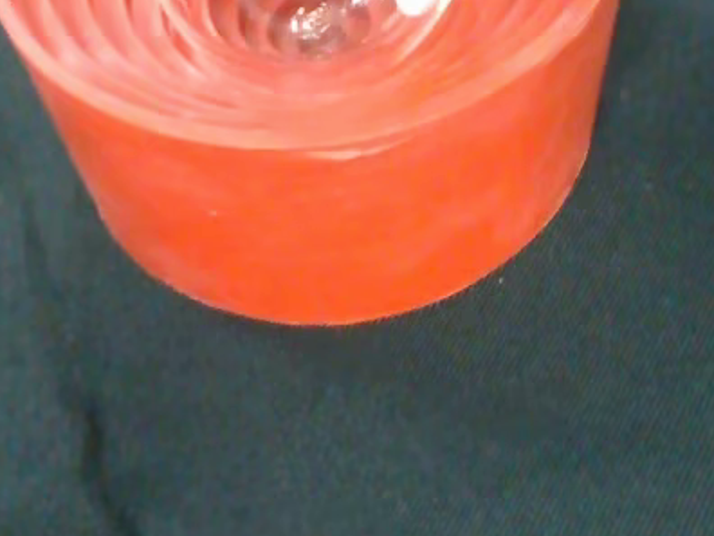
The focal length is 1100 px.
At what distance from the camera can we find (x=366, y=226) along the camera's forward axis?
15.4 centimetres

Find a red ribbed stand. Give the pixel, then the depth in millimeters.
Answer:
(330, 168), 140 millimeters

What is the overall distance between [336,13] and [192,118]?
3.0 cm

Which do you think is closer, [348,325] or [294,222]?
[294,222]

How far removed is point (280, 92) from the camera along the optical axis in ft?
0.523

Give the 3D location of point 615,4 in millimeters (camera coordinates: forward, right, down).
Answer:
(159, 36, -37)

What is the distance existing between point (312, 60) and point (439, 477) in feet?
0.211

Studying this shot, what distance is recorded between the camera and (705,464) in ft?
0.538

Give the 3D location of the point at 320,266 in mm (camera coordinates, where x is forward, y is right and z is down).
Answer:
(161, -5, 0)

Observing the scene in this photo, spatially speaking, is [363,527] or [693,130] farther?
[693,130]

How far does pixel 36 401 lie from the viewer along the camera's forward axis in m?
0.175

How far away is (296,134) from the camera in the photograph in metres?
0.138

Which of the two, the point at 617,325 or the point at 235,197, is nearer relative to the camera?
the point at 235,197

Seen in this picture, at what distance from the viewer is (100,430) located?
0.563ft

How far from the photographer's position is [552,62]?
14.4cm

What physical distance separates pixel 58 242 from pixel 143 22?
0.046m

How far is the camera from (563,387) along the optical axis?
17.1 cm

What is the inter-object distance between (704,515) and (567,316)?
3.5cm
